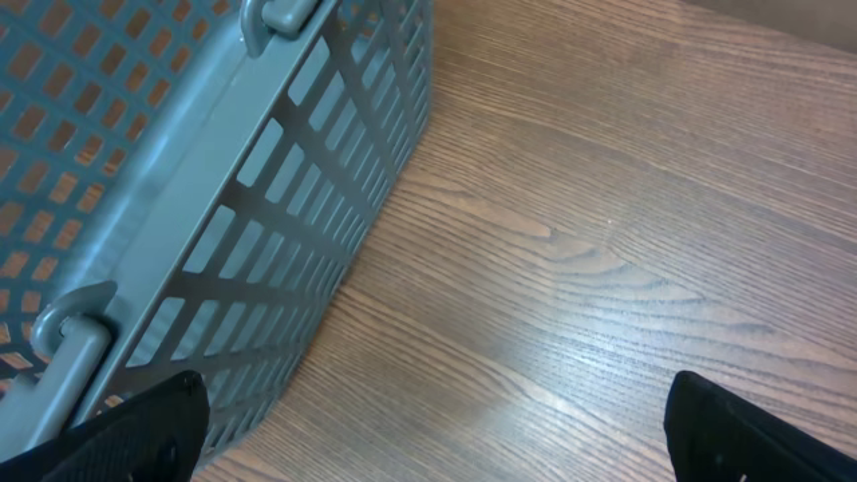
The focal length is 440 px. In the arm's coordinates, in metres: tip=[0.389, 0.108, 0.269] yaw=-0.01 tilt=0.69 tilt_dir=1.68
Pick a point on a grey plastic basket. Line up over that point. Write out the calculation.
Grey plastic basket: at (216, 118)
Where the gripper would land: (459, 358)
Gap right in the picture ≈ -0.066 m
Gap up in the picture ≈ 0.077 m
Picture right, in the arm's axes = (cos(yaw), sin(yaw)) = (cos(-0.01), sin(-0.01)) = (1.000, -0.010)
Picture up, in the arm's axes = (-sin(yaw), cos(yaw)) = (0.010, 1.000)
Move = gap right × picture right + gap up × picture up = -0.066 × (1.000, -0.010) + 0.077 × (0.010, 1.000) = (-0.065, 0.078) m
Target = tip + move = (0.389, 0.108) + (-0.065, 0.078) = (0.324, 0.186) m
Distance to move = √((-0.065)² + 0.078²) = 0.102 m
Lined up before the move (within 0.02 m)? 0.102 ≥ 0.02, so no
